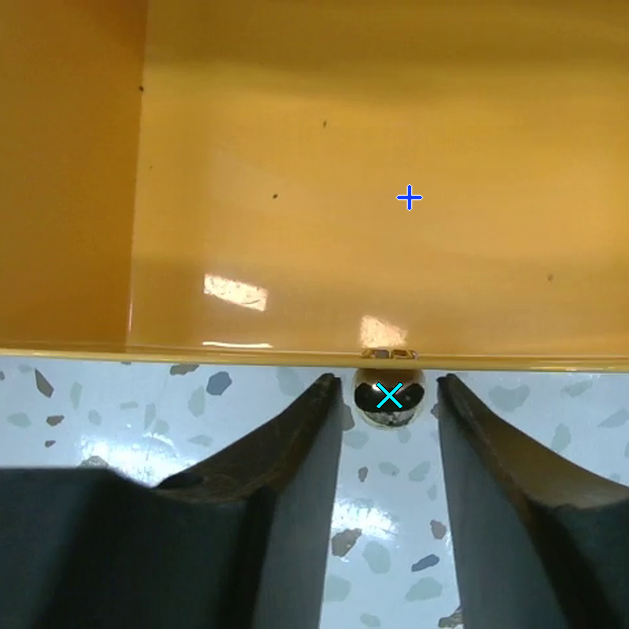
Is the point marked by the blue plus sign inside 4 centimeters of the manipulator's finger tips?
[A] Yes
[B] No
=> [B]
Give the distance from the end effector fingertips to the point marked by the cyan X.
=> 0.9 centimeters
